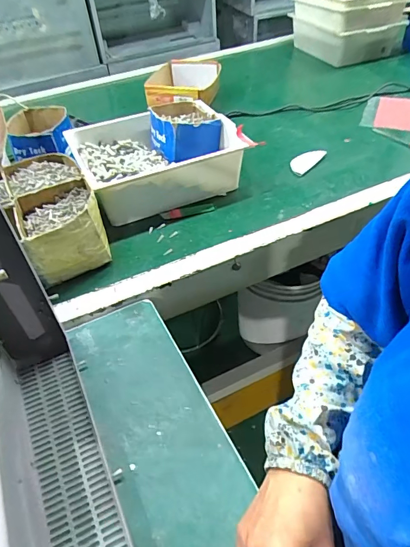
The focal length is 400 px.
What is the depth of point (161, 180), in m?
0.887
